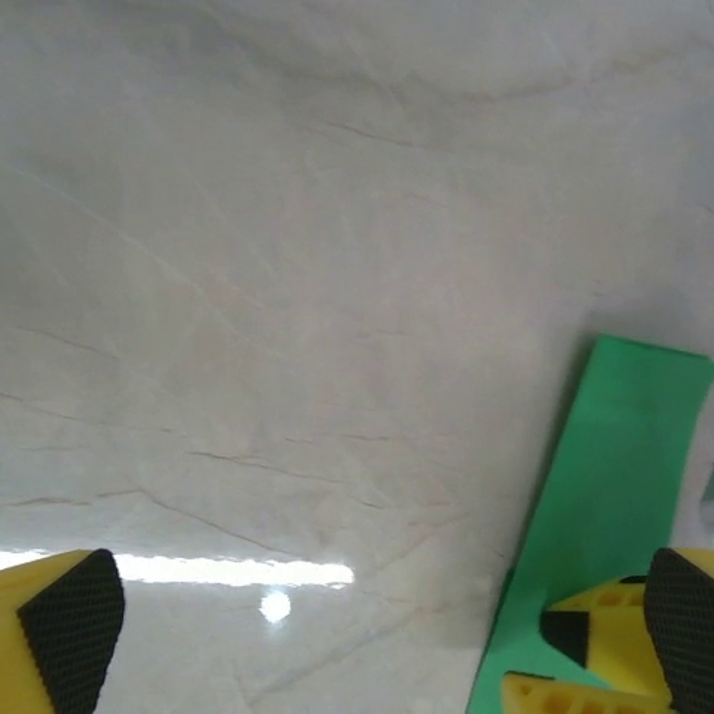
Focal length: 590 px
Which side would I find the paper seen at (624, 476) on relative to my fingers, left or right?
right
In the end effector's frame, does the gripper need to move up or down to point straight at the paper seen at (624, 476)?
down
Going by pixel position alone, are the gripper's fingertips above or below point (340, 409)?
below
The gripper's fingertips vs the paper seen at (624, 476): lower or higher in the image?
lower
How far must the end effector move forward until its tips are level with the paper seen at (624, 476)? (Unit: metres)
0.135
